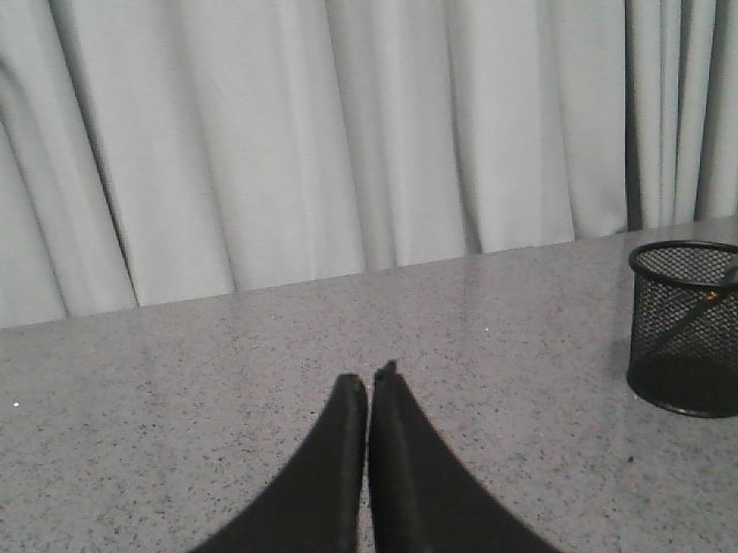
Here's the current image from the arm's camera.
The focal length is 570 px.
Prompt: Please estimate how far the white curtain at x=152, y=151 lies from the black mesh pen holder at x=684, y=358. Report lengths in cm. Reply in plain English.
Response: I get 50.2 cm.

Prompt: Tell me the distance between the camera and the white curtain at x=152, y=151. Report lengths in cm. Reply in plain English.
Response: Depth: 57.9 cm.

